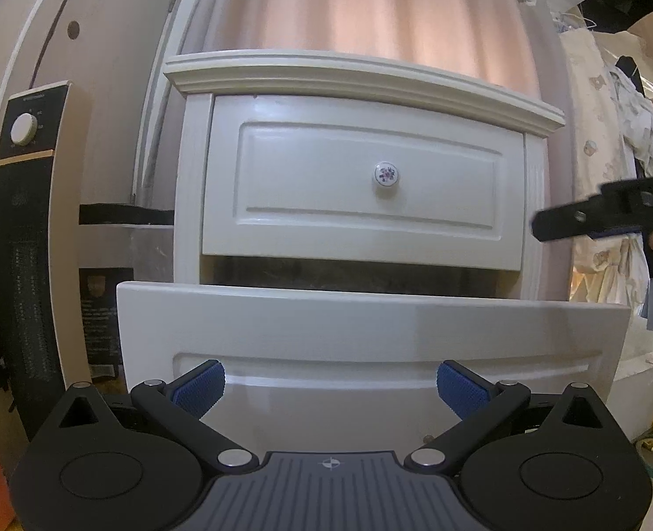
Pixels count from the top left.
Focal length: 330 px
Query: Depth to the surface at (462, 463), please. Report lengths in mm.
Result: 58 mm
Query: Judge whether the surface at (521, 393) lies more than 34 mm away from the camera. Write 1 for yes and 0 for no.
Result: 1
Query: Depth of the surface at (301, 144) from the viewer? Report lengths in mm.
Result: 416 mm
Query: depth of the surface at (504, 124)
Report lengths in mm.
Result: 414 mm
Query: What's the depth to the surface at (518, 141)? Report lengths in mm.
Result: 428 mm
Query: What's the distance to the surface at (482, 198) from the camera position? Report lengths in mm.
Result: 438 mm
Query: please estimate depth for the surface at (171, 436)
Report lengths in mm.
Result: 66 mm
